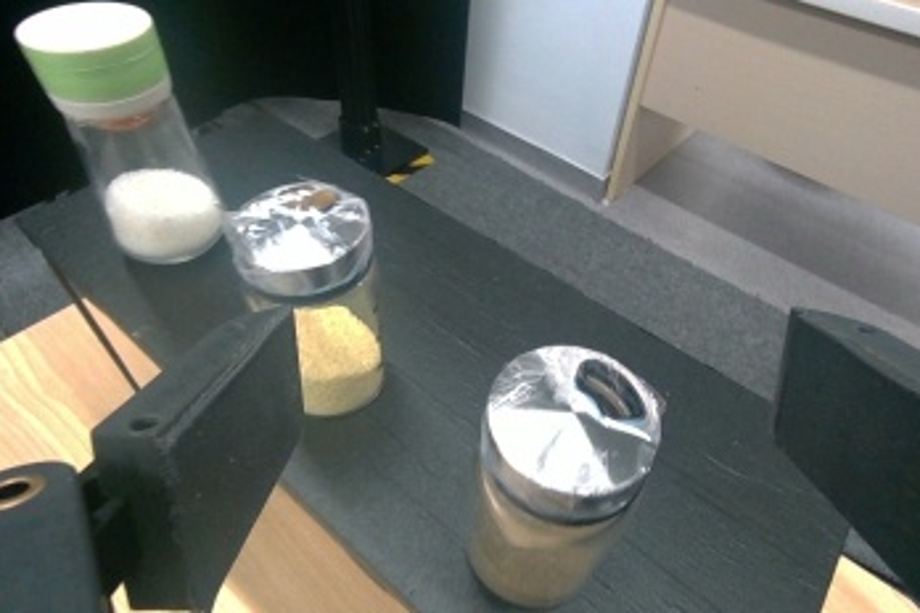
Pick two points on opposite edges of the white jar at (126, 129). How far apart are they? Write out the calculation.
True span ~ 6.3 cm
Edge pixels: (81, 152), (178, 104)
Span in the image = sqrt((178 - 81)**2 + (152 - 104)**2) = 108 px
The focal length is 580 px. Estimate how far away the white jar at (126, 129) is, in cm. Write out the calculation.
Depth = focal length * true span / span in the image = 580 * 6.3 / 108 = 33.8 cm
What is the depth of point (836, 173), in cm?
142.7
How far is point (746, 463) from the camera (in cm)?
31.8
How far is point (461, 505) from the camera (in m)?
0.290
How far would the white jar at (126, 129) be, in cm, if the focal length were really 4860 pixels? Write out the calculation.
Depth = focal length * true span / span in the image = 4860 * 6.3 / 108 = 283.5 cm
